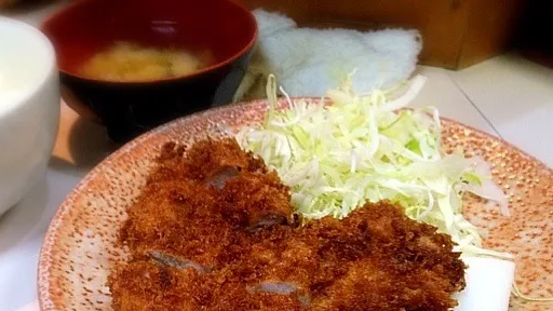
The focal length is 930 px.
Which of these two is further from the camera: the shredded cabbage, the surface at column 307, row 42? surface at column 307, row 42
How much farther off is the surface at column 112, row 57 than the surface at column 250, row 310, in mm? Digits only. 143
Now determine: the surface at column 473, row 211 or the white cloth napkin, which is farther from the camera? white cloth napkin
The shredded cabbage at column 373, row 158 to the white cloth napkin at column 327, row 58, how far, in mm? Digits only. 113
